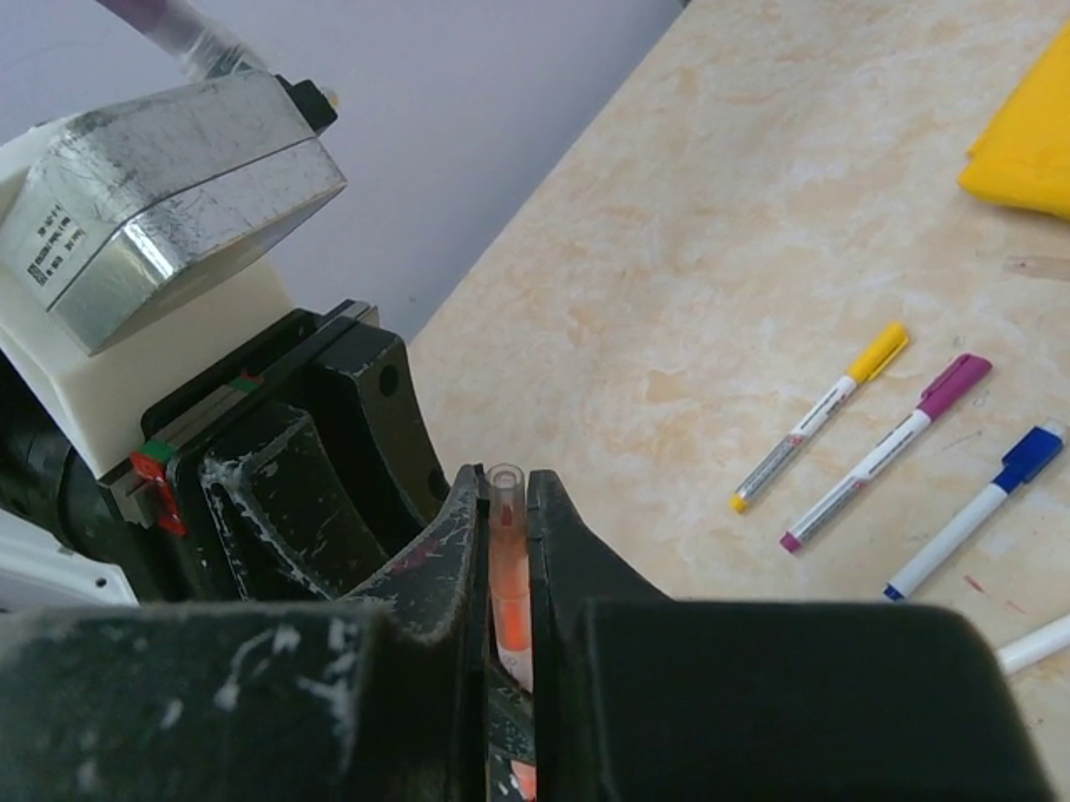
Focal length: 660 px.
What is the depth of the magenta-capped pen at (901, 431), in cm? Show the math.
True size ≈ 13.9 cm
Opposite edges: (782, 544), (980, 357)
Size in pixels = sqrt((980 - 782)^2 + (544 - 357)^2) = 272 px
Depth = focal length * true size / size in pixels = 660 * 13.9 / 272 = 33.7 cm
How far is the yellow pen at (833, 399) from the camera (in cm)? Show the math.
True size ≈ 13.8 cm
Opposite edges: (731, 505), (903, 329)
Size in pixels = sqrt((903 - 731)^2 + (505 - 329)^2) = 246 px
Depth = focal length * true size / size in pixels = 660 * 13.8 / 246 = 37.0 cm
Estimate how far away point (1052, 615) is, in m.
0.27
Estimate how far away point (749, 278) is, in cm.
46.6
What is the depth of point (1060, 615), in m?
0.27
